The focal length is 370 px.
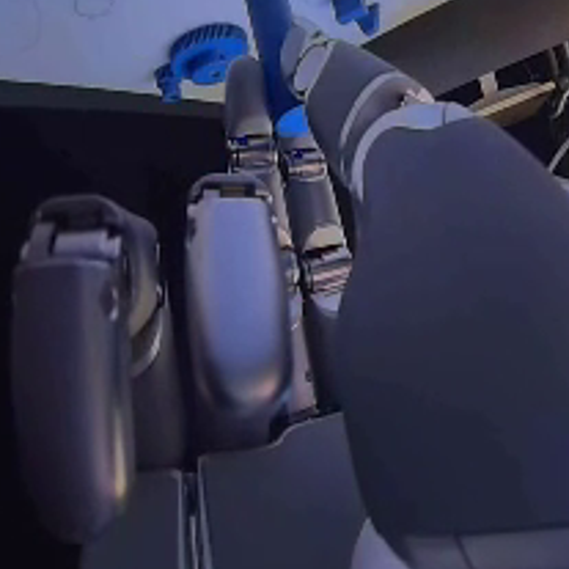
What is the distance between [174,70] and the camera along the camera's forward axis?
254mm

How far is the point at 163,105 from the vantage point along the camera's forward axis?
1.039 feet

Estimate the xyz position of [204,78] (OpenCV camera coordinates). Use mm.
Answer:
(-65, -120, 263)

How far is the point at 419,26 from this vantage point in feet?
1.074

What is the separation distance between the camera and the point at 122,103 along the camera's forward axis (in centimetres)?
28.1

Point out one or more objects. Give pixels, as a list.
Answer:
- small blue peg (265,1)

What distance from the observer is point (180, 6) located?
201 mm

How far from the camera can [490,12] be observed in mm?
326

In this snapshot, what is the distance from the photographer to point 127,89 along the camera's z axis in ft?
0.909

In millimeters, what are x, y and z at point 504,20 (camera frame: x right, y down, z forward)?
(268, -263, 354)

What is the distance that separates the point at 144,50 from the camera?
0.765 feet
